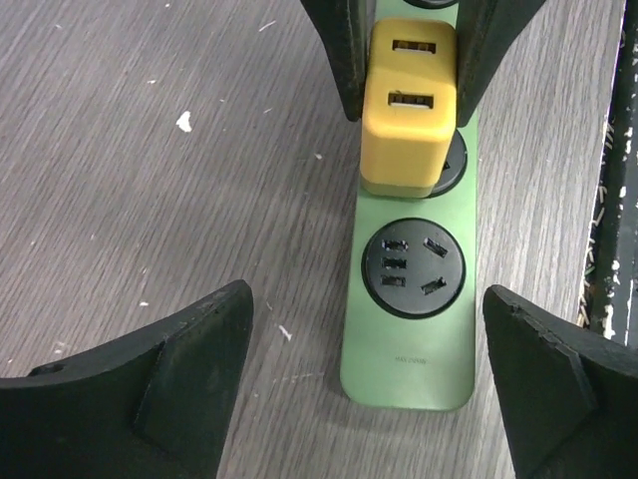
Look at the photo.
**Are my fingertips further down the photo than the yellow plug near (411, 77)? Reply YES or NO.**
YES

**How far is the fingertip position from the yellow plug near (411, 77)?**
approx 0.071 meters

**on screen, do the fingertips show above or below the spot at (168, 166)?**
below

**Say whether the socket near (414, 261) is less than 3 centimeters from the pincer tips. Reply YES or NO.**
YES

